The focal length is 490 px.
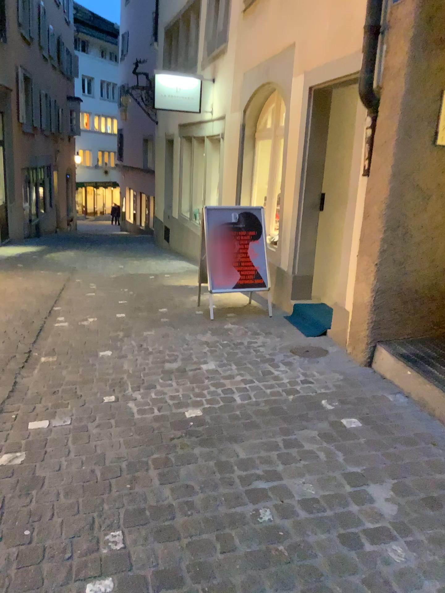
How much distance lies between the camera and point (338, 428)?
2641mm

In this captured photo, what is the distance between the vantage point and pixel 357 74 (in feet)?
11.7

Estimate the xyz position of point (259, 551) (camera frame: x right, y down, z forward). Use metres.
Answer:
(0.14, 0.94, 1.77)

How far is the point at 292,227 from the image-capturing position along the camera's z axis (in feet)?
15.7

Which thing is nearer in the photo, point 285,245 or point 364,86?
point 364,86

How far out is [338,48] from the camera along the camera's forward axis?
3869 millimetres

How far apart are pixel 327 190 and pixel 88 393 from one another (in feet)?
10.4

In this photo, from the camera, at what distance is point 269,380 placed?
3.27 metres

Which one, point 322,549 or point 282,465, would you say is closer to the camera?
point 322,549

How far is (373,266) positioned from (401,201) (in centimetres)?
46

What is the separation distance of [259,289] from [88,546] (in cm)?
342

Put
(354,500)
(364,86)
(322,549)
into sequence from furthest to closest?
1. (364,86)
2. (354,500)
3. (322,549)

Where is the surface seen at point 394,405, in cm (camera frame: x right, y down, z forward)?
(102, 68, 291)

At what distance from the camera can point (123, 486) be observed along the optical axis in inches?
83.6

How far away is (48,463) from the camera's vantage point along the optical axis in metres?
2.28

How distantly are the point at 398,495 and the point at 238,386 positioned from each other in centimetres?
127

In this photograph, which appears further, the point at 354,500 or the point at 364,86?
the point at 364,86

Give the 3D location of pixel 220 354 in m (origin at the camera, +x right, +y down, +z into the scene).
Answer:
(-0.01, 0.49, 3.73)

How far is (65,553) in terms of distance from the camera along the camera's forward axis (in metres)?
1.74

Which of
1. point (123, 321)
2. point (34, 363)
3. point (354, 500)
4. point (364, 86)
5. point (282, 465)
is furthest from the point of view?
point (123, 321)

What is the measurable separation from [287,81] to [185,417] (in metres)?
3.54

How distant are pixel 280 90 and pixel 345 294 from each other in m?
2.39

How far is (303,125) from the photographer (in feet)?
15.1
